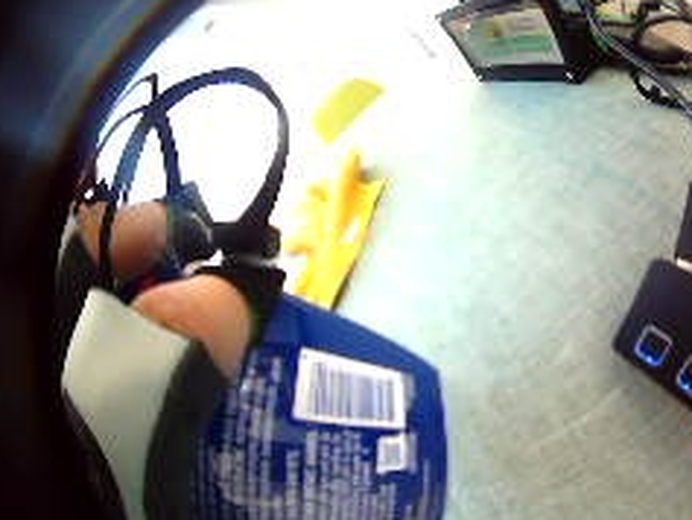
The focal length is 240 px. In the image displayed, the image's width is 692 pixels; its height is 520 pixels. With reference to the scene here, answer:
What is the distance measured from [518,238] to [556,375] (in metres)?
0.076

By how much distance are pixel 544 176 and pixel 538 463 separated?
0.511 feet

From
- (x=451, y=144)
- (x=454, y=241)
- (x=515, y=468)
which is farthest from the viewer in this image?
(x=451, y=144)

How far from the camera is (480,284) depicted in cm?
11.6

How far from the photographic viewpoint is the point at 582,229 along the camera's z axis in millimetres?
74

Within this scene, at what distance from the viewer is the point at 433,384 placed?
0.109 metres

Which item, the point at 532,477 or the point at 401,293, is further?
the point at 401,293

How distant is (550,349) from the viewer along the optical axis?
7.0 centimetres

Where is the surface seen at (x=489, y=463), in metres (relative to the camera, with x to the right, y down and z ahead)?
(0.057, 0.094, 0.068)

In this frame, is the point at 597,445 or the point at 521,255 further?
the point at 521,255

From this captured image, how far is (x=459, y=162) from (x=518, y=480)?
0.733 ft

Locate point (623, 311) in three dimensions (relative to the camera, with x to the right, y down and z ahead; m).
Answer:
(0.105, 0.016, 0.046)

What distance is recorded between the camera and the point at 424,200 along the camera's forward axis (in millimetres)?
196

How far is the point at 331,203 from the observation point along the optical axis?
0.861 ft

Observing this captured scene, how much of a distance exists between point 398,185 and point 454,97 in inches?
6.13

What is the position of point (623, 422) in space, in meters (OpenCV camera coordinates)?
(0.096, 0.059, 0.028)

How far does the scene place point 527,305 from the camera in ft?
0.288

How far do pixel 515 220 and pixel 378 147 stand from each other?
305 millimetres

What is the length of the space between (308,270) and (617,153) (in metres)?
0.286

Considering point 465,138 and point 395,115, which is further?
point 395,115

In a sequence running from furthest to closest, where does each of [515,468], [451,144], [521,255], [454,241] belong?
[451,144]
[454,241]
[521,255]
[515,468]

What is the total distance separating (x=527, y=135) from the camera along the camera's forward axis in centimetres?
12.5

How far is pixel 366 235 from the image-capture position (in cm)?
25.4
